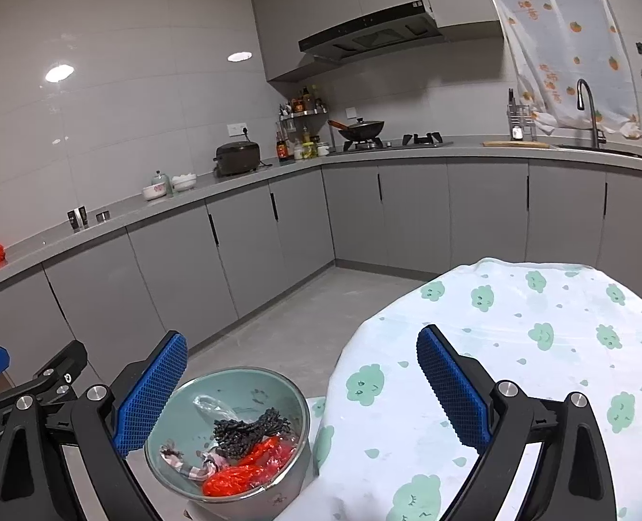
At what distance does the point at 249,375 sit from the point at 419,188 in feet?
4.473

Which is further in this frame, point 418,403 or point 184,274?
point 184,274

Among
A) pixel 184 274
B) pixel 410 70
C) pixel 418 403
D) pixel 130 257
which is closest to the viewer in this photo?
pixel 418 403

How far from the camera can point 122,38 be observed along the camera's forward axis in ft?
3.630

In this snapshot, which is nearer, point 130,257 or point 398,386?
point 398,386

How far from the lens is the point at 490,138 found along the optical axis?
58.81 inches

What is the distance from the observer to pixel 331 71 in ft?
6.662

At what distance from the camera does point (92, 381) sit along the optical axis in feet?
2.919

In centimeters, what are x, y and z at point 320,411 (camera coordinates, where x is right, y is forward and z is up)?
(0.2, 35.1, -20.0)

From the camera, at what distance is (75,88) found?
0.998 metres

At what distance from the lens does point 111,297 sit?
3.128 ft

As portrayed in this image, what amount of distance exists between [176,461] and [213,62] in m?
2.233

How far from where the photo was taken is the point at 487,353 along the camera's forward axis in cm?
33.7

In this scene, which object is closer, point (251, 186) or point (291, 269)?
point (251, 186)

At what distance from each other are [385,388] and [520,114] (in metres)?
1.877

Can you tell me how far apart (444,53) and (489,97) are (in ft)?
1.379

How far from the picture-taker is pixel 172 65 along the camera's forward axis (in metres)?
1.428

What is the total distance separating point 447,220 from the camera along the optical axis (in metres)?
1.446

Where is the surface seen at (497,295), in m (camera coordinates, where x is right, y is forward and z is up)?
(0.309, 0.445, -0.064)

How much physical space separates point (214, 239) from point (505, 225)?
1.419 m

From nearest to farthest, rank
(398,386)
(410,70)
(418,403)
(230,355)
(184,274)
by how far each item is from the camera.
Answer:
(418,403), (398,386), (184,274), (230,355), (410,70)

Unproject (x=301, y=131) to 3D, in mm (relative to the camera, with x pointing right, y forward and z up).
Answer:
(-153, 2251, 1057)

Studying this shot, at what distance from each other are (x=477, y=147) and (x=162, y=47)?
6.488ft
